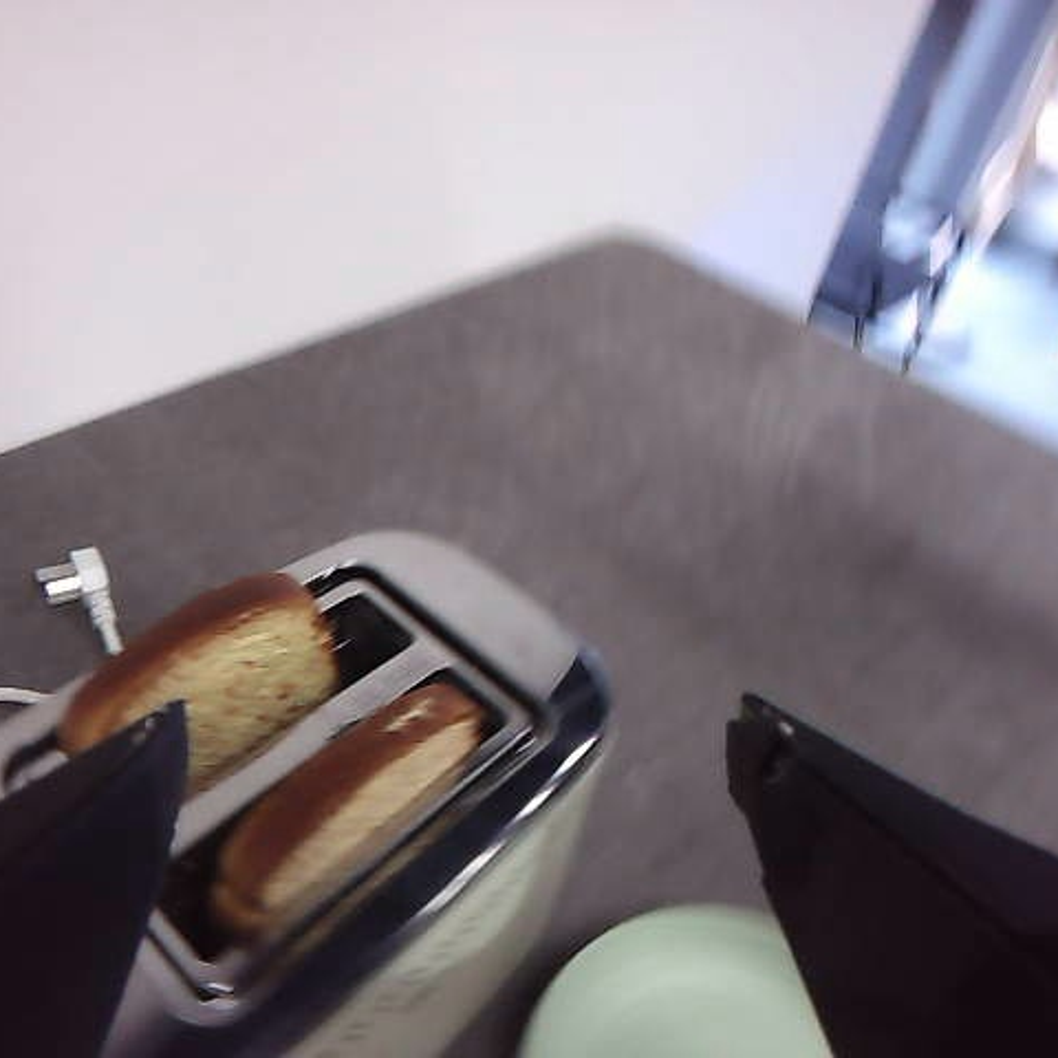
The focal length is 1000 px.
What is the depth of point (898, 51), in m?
1.44
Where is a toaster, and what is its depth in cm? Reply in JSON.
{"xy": [384, 968], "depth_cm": 31.6}
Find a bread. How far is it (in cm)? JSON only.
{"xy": [336, 810], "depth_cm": 33.1}
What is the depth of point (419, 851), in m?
0.34
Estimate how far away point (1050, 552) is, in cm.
79.3
